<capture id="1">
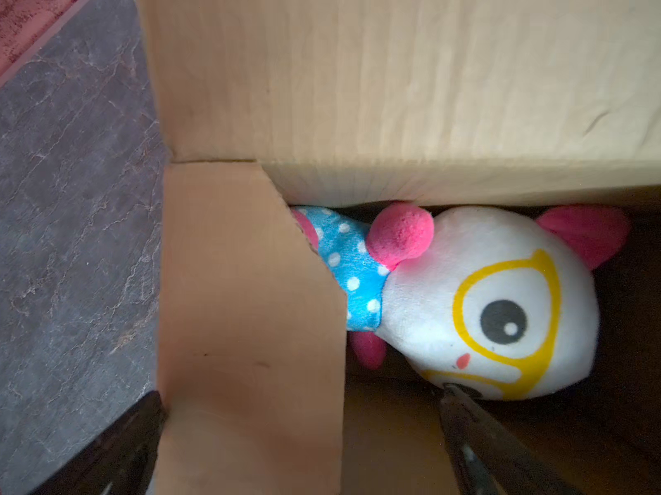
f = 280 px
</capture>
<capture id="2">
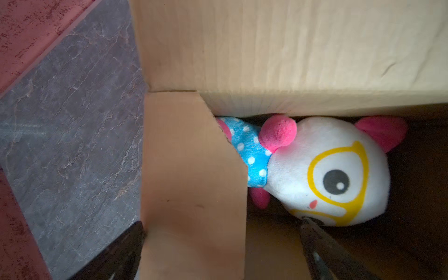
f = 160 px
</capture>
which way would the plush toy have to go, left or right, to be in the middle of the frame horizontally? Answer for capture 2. Left
